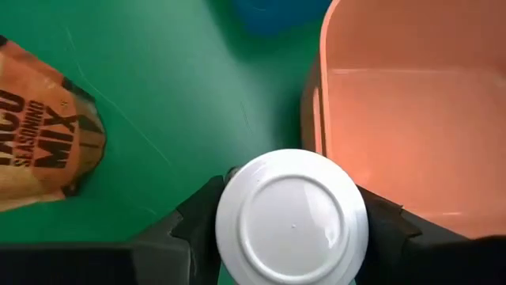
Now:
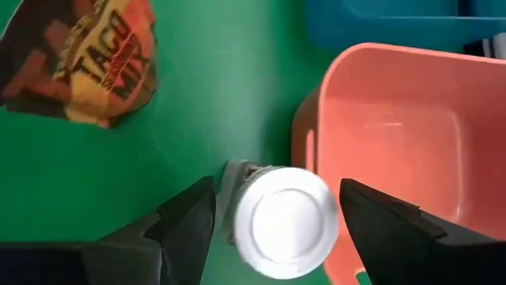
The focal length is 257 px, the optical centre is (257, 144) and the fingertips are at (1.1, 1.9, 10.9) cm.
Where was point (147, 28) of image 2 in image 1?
[52, 88]
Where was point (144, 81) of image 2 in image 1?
[79, 140]
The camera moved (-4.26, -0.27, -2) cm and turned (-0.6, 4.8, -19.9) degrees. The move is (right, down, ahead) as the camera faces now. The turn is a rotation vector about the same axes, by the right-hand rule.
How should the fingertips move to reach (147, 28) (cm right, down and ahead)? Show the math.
Match in image 1: (52, 88)
Lens distortion: small
Without the rotation = (52, 88) rotated by (0.6, -4.8, 19.9) degrees = (49, 6)
Disparity in x = 49 − 147 = -98 px
Pixels from centre = 49 − 257 = -208 px
Depth = (focal length × move right − pixels from centre × move ahead) / disparity = (257 × (-4.26) − (-208) × (-2)) / (-98) = (-1094.82 − 416) / (-98) = -1510.82 / (-98) = 15.4 cm
Right of the camera = (x − centre x) × depth / focal length = (147 − 257) × 15.4 / 257 = -6.6 cm
Down from the camera = (y − centre y) × depth / focal length = (28 − 144) × 15.4 / 257 = -7.0 cm
Offset = (right, down, depth) − fingertips = (-6.6, -7.0, 15.4) − (1.1, 1.9, 10.9) = (-7.7, -8.9, 4.5) cm
Would closing now pinch that exact spot? no
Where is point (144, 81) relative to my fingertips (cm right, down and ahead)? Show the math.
Match in image 1: (79, 140)
Lens distortion: small
Without the rotation = (79, 140) rotated by (0.6, -4.8, 19.9) degrees = (59, 69)
Disparity in x = 59 − 144 = -85 px
Pixels from centre = 59 − 257 = -198 px
Depth = (focal length × move right − pixels from centre × move ahead) / disparity = (257 × (-4.26) − (-198) × (-2)) / (-85) = (-1094.82 − 396) / (-85) = -1490.82 / (-85) = 17.5 cm
Right of the camera = (x − centre x) × depth / focal length = (144 − 257) × 17.5 / 257 = -7.7 cm
Down from the camera = (y − centre y) × depth / focal length = (81 − 144) × 17.5 / 257 = -4.3 cm
Offset = (right, down, depth) − fingertips = (-7.7, -4.3, 17.5) − (1.1, 1.9, 10.9) = (-8.8, -6.2, 6.6) cm
Would closing now pinch that exact spot? no
